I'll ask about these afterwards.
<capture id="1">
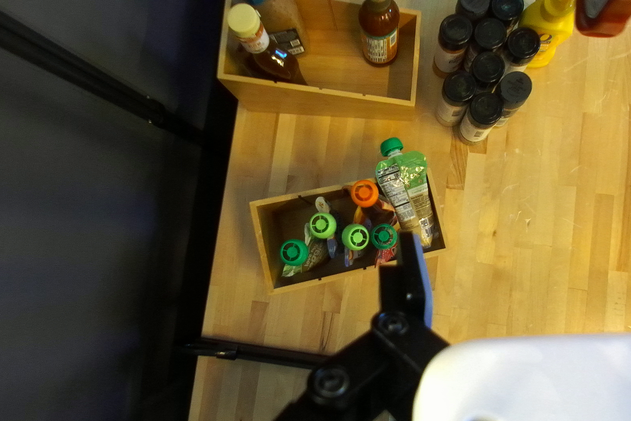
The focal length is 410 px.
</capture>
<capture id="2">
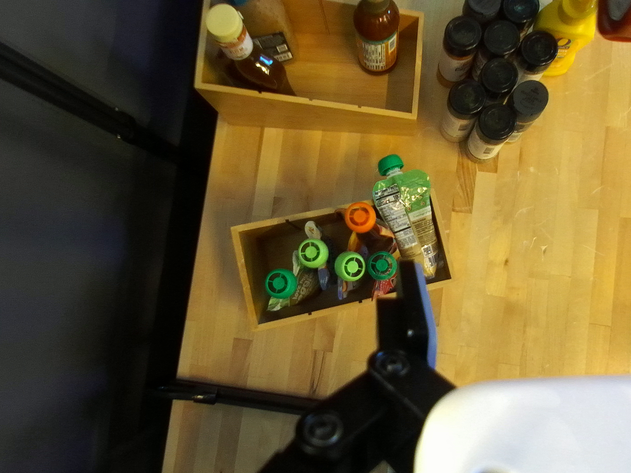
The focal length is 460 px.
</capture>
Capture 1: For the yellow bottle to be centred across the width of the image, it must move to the left.
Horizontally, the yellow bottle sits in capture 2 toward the right.
